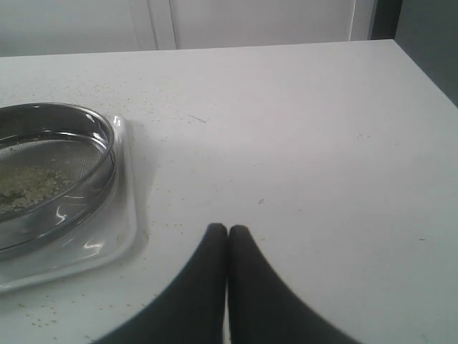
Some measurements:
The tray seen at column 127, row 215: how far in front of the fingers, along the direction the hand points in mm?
Roughly 206 millimetres.
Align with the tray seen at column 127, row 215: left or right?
Left.
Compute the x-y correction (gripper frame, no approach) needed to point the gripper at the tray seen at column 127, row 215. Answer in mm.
96 millimetres to the left, 102 millimetres down.
